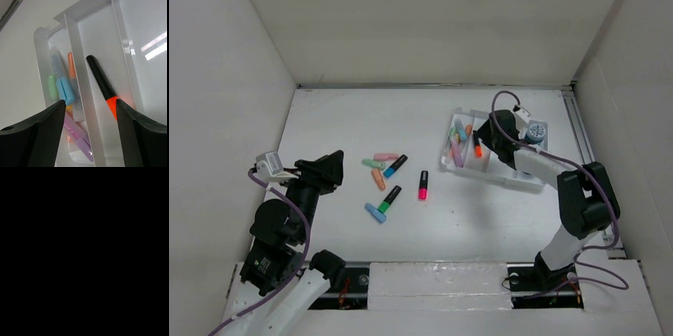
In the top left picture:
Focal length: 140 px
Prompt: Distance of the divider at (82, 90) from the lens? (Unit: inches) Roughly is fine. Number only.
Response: 8

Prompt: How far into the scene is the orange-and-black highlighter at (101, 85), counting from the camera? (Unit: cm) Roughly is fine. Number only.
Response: 21

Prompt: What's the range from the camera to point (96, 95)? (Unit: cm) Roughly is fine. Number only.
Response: 23

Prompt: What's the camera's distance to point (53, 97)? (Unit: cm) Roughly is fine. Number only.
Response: 26

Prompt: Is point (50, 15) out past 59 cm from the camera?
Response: no

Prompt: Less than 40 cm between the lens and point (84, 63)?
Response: yes

